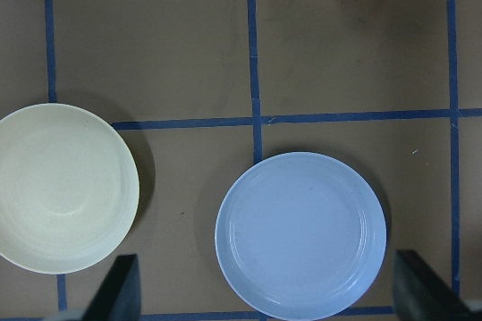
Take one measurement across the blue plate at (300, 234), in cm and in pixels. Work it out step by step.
Physical span ≈ 20.2 cm
Edge pixels: (215, 236), (387, 236)
Apparent span = 387 - 215 = 172 px
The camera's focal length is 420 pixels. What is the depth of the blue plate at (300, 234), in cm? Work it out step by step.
Distance = focal length · physical span / apparent span = 420 · 20.2 / 172 = 49.3 cm
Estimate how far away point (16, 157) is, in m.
0.501
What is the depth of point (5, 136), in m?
0.491
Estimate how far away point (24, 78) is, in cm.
50.6
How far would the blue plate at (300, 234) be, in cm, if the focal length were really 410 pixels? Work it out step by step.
Distance = focal length · physical span / apparent span = 410 · 20.2 / 172 = 48.2 cm
